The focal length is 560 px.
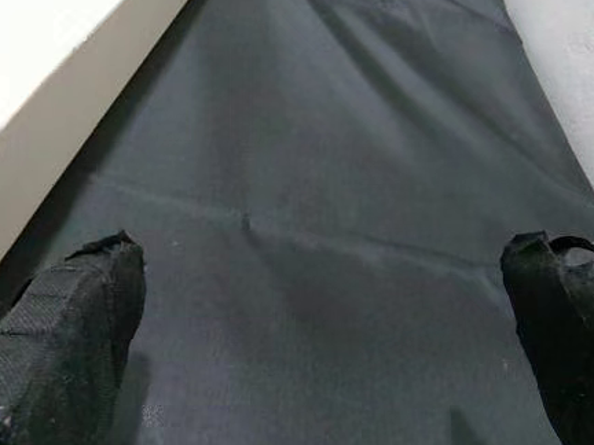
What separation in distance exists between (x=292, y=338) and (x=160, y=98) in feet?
0.38

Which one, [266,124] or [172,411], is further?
[266,124]

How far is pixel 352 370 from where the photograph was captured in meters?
0.17

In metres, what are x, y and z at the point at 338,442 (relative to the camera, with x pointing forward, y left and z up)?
(0.149, -0.011, -0.058)

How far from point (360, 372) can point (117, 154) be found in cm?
11.2

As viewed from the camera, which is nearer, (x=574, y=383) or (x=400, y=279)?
(x=574, y=383)

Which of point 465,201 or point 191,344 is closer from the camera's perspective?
point 191,344

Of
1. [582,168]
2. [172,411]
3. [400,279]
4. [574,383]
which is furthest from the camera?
[582,168]

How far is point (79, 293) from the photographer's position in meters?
0.08

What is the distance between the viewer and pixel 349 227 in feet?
0.69

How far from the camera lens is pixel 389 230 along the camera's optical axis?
0.22 metres

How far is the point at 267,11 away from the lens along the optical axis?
30.2cm

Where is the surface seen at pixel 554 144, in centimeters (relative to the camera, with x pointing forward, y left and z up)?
(30.3, -13.9, 4.2)

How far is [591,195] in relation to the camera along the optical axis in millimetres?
283

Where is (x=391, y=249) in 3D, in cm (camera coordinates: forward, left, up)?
(20.8, -3.5, -1.0)

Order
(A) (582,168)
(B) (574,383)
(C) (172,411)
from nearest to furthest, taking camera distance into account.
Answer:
(B) (574,383) < (C) (172,411) < (A) (582,168)

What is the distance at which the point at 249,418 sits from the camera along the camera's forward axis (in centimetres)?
14.5

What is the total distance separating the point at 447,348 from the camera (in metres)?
0.18

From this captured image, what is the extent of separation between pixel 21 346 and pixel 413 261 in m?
0.16

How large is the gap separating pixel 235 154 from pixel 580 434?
162 mm

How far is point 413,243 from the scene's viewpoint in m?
0.21

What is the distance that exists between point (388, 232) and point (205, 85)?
4.00 inches

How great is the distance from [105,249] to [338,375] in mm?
90
